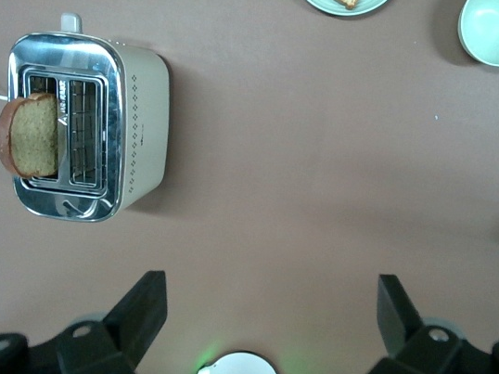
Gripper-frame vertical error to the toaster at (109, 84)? 12.9 cm up.
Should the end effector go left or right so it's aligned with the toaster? Left.
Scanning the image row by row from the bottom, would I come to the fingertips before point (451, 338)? No.
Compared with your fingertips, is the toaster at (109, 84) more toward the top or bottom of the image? Top.
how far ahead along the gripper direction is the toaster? Approx. 30.3 cm.
